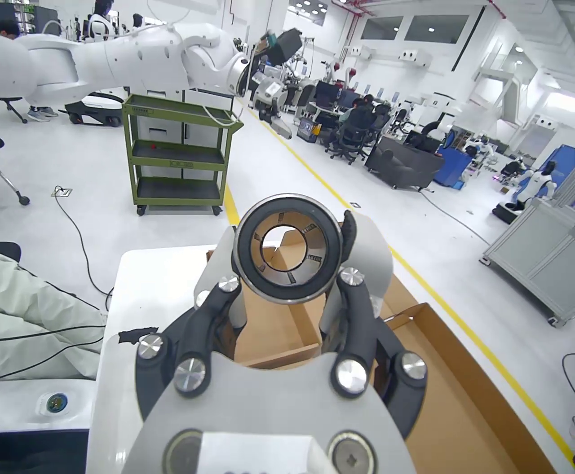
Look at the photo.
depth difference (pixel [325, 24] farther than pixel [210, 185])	3.99 m
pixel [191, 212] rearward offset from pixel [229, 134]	0.27 m
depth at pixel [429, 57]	5.14 m
